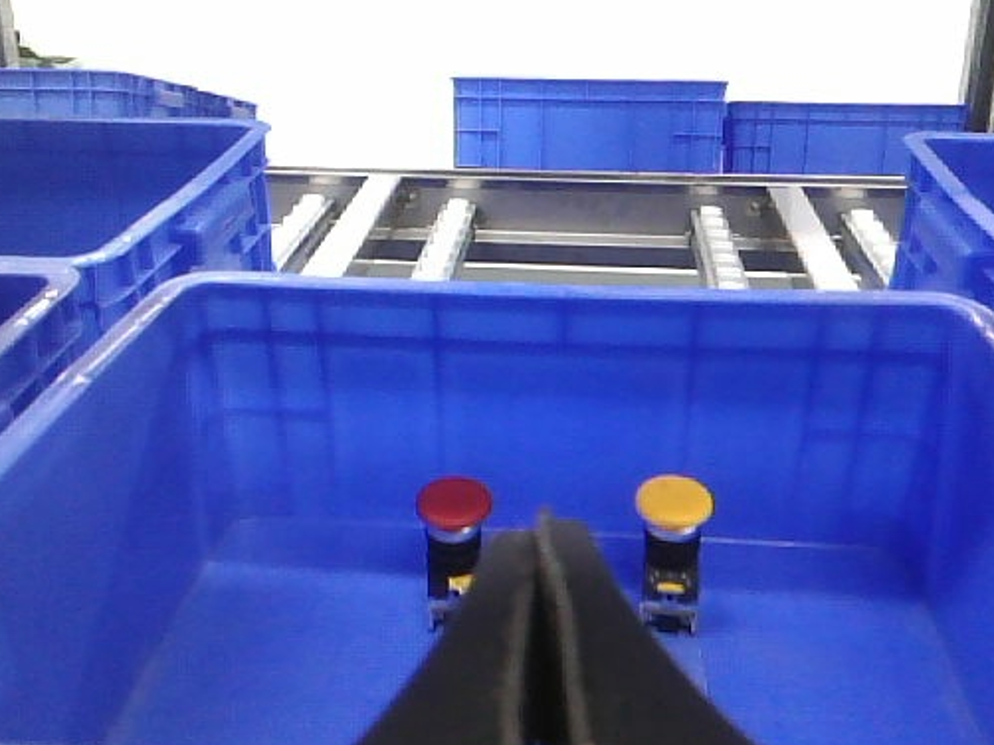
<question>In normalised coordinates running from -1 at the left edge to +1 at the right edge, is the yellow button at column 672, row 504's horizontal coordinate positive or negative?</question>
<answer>positive</answer>
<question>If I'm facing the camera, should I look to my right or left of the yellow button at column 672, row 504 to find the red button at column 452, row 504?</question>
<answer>right</answer>
